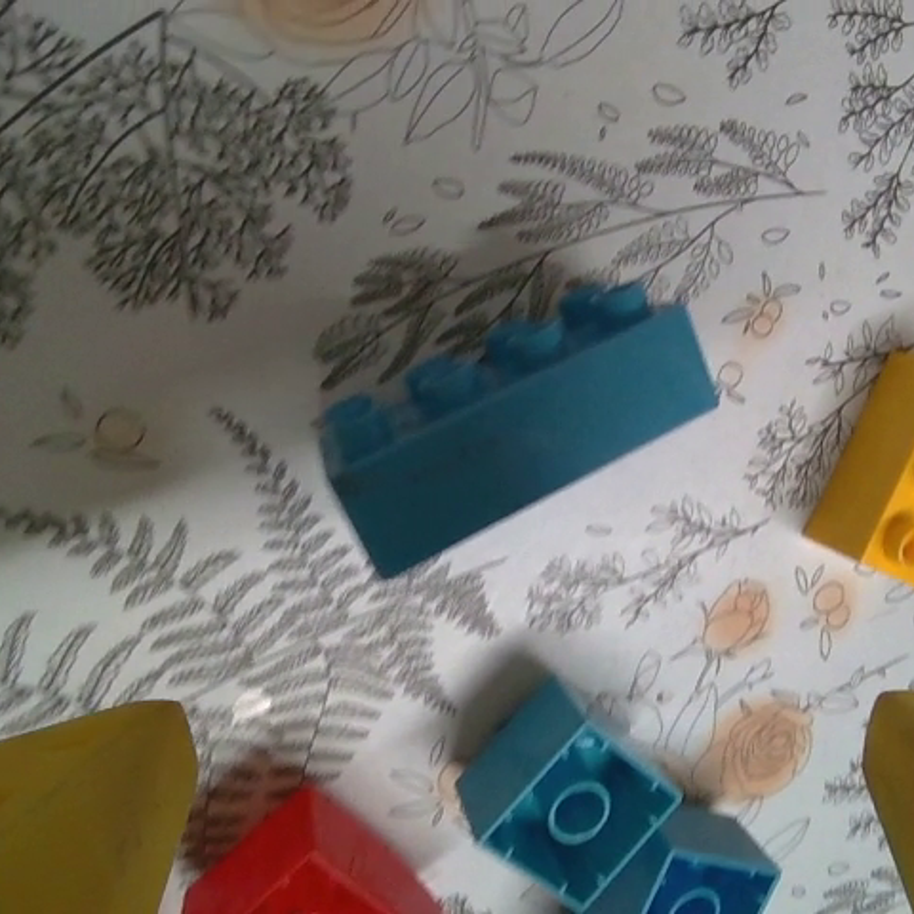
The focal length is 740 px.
Question: Which way could the long blue brick at pixel (518, 429) slide in the image and risk hitting the red brick at pixel (309, 867), right or left?
Answer: Left

Question: If the camera pans left, will the red brick at pixel (309, 867) drift toward the middle of the frame?
Answer: Yes

